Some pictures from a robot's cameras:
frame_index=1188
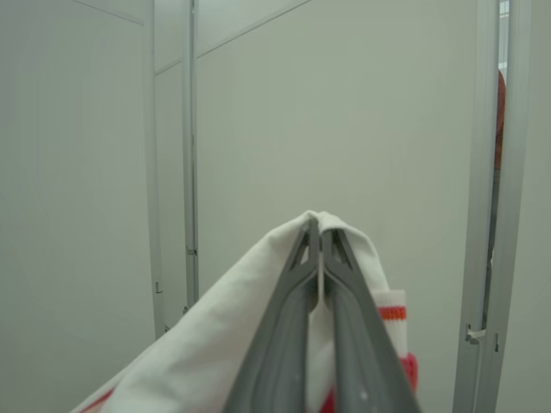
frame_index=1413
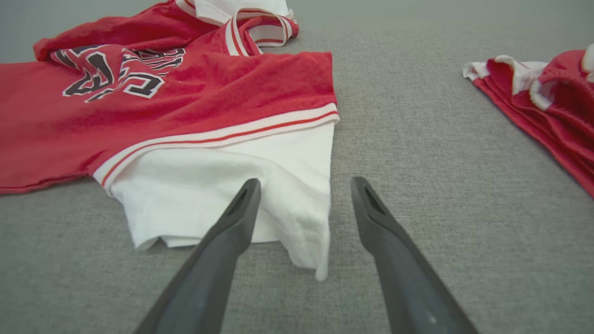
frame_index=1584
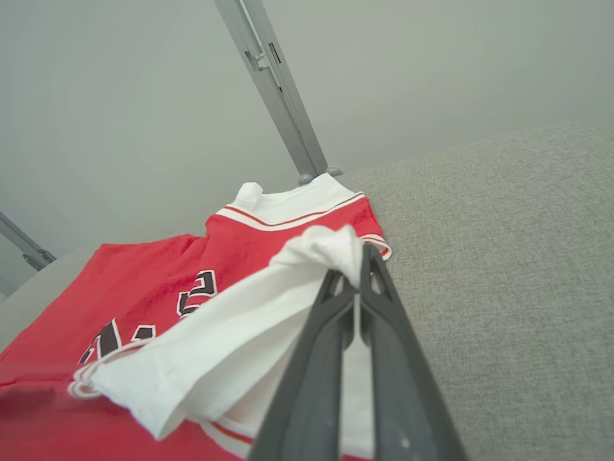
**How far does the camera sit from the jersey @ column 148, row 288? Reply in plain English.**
The distance from the camera to the jersey @ column 148, row 288 is 31.3 cm.

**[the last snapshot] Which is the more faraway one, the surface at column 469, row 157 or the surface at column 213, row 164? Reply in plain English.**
Of the surface at column 469, row 157 and the surface at column 213, row 164, the one farther from the camera is the surface at column 213, row 164.

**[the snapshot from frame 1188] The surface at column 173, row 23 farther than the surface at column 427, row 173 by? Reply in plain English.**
Measured from the camera, the surface at column 173, row 23 sits behind the surface at column 427, row 173 by 38.7 cm.

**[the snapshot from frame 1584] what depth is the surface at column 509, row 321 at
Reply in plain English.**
The surface at column 509, row 321 sits 15.8 cm from the camera.

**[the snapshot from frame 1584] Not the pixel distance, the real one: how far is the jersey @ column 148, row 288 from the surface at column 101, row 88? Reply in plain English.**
Between the jersey @ column 148, row 288 and the surface at column 101, row 88, the distance is 59.9 cm.

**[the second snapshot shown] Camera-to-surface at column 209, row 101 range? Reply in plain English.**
In camera coordinates, the surface at column 209, row 101 has a depth of 16.1 cm.

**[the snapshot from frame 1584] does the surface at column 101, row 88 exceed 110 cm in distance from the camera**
No.

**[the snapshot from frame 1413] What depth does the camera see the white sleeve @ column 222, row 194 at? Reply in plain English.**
The range from the camera to the white sleeve @ column 222, row 194 is 12.9 cm.

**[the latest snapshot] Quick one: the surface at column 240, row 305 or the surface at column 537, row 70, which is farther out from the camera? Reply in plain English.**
Of the surface at column 537, row 70 and the surface at column 240, row 305, the one sitting further away is the surface at column 537, row 70.

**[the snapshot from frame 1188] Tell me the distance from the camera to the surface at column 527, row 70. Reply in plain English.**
The surface at column 527, row 70 lies at roughly 37.2 cm from the camera.

